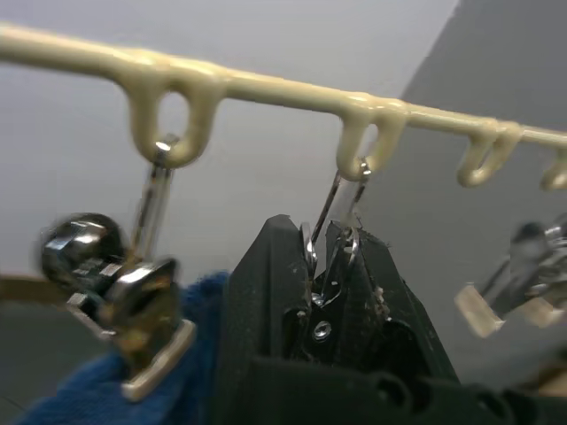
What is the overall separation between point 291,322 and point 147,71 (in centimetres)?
5.4

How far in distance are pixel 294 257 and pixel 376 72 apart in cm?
72.0

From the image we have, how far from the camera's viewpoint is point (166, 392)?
8.9cm

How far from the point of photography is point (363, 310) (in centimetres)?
7.1

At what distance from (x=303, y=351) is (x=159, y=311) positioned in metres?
0.041

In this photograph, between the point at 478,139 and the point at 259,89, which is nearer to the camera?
the point at 259,89

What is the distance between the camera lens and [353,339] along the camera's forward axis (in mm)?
73

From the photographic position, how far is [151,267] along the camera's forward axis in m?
0.086

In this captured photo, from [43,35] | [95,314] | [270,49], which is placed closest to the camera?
[43,35]

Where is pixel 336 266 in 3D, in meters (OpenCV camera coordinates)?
(0.012, 0.012, 0.082)

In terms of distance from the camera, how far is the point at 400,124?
89 mm

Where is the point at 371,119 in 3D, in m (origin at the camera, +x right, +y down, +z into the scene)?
(0.021, -0.024, 0.085)

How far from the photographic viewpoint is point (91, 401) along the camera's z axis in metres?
0.086

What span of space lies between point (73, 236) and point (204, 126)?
0.048 m

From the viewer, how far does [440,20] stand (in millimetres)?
681

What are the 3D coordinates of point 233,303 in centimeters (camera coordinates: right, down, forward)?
(-1.0, 1.7, 6.6)

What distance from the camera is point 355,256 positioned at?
0.267 ft

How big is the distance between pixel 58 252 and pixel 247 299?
0.056 metres

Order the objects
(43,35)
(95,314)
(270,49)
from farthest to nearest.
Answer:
(270,49) → (95,314) → (43,35)

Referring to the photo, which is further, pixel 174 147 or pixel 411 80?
pixel 411 80

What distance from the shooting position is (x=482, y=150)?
0.354 ft

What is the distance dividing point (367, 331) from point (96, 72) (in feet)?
0.235

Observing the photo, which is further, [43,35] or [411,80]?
[411,80]
